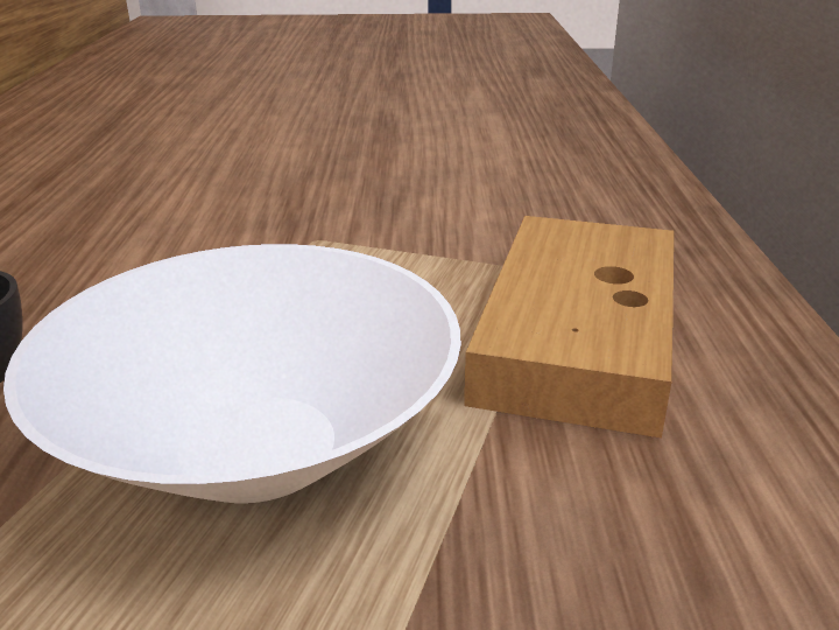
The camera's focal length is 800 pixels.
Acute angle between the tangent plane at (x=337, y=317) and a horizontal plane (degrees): 47°
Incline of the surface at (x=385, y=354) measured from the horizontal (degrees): 47°
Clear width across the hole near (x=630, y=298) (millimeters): 22 millimetres
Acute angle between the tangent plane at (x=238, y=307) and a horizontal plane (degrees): 47°
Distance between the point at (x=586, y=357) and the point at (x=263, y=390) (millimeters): 186 millimetres
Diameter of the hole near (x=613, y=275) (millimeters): 26 millimetres
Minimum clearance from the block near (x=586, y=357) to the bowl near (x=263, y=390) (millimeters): 30 millimetres
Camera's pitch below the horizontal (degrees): 30°
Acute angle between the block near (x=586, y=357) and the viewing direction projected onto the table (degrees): 16°
